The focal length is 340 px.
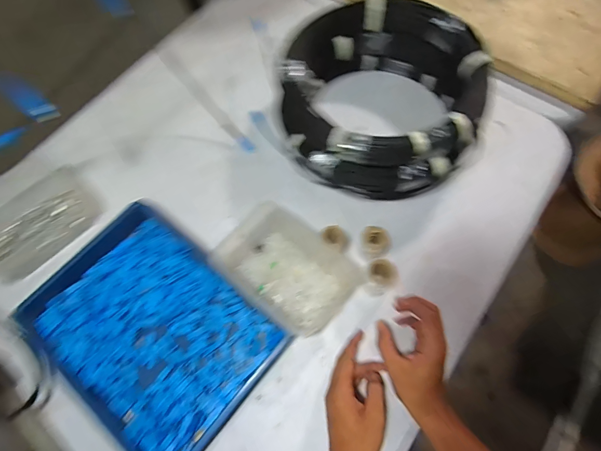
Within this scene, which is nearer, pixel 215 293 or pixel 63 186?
pixel 215 293

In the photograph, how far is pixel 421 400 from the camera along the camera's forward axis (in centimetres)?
37.0

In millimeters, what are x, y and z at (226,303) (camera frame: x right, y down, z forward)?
(-105, 112, 488)

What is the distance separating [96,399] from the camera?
43.7 cm

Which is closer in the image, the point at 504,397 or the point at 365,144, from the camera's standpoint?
the point at 365,144

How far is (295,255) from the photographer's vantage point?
51.2cm

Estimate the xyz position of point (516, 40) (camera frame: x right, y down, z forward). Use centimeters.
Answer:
(41.0, -34.9, 64.2)

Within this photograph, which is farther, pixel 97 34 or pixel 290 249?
pixel 97 34

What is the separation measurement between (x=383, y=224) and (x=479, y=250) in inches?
5.93

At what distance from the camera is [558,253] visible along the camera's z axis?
1.330 meters

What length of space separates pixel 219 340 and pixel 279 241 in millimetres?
162

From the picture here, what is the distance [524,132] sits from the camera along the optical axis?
1.846 feet

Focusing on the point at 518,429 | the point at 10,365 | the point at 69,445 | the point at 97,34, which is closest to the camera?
the point at 69,445

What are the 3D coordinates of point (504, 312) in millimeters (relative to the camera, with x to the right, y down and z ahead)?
(703, 301, 1137)

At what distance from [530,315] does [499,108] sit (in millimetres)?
841

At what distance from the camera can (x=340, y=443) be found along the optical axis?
360 mm

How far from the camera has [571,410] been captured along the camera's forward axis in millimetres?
1038

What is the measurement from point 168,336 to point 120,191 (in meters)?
0.265

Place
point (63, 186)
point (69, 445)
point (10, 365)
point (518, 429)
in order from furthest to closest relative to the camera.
point (518, 429), point (63, 186), point (10, 365), point (69, 445)

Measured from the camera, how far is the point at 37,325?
47.2 cm

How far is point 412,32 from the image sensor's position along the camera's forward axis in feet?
1.841

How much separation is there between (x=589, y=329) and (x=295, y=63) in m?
1.266

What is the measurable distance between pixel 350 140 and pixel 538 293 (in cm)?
106.1
